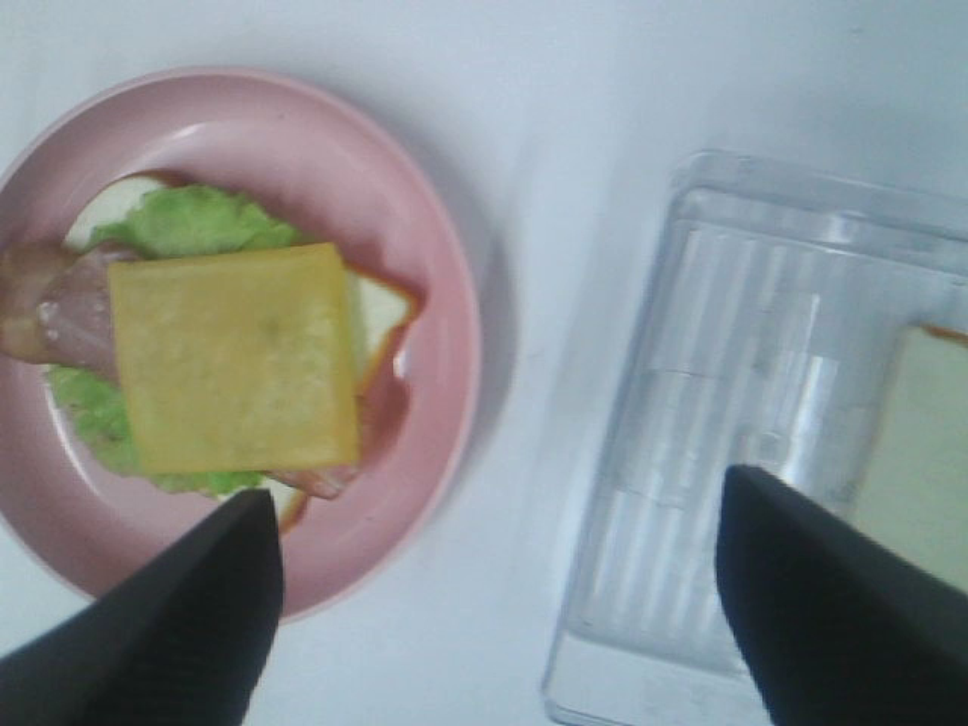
Query: the cheese located at 233,351, width
In inches, please.
Result: 3.4 inches
Query: How far is the pink plate located at 257,132 located from the cheese located at 233,351, in inches?
Result: 3.3 inches
Query: Estimate how far from the lens the cheese located at 233,351 is. In inches, please.
Result: 10.8 inches
Query: Distance of the pink plate from the lens, in inches?
Result: 11.3 inches
